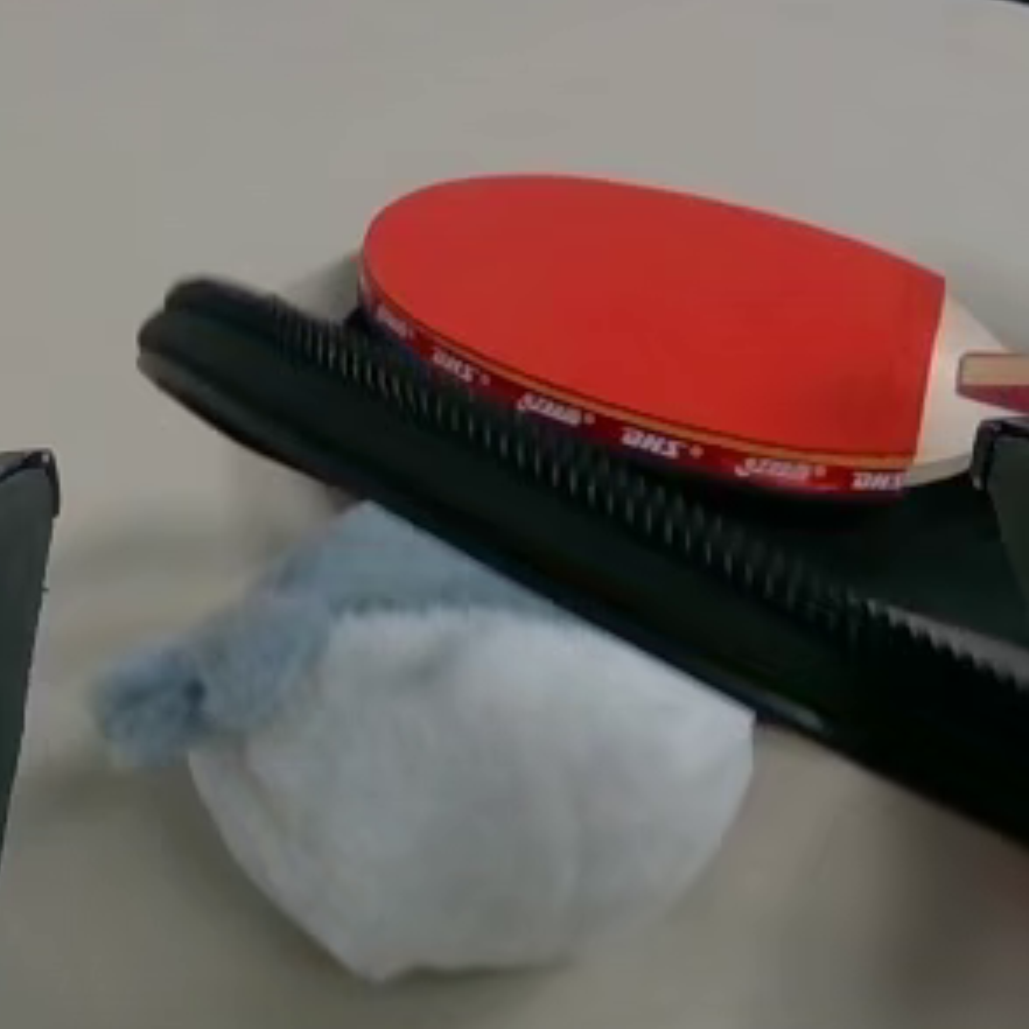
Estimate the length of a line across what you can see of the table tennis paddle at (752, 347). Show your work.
Actual span ≈ 14.3 cm
Edge pixels: (362, 250), (986, 406)
Apparent span = √((986 - 362)² + (406 - 250)²) = 643 px
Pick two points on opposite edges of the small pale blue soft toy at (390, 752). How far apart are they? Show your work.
Actual span ≈ 7.3 cm
Edge pixels: (182, 639), (667, 904)
Apparent span = √((667 - 182)² + (904 - 639)²) = 553 px
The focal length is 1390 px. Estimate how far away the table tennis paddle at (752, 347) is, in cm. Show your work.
Distance from the camera = focal length × actual span / apparent span = 1390 × 14.3 / 643 = 30.9 cm
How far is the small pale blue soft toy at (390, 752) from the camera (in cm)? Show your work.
Distance from the camera = focal length × actual span / apparent span = 1390 × 7.3 / 553 = 18.3 cm
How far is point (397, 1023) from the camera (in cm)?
19.5
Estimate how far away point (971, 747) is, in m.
0.103
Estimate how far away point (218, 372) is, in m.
0.133
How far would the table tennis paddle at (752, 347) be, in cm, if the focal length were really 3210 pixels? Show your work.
Distance from the camera = focal length × actual span / apparent span = 3210 × 14.3 / 643 = 71.4 cm
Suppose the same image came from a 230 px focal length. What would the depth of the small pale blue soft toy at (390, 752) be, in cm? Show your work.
Distance from the camera = focal length × actual span / apparent span = 230 × 7.3 / 553 = 3.0 cm
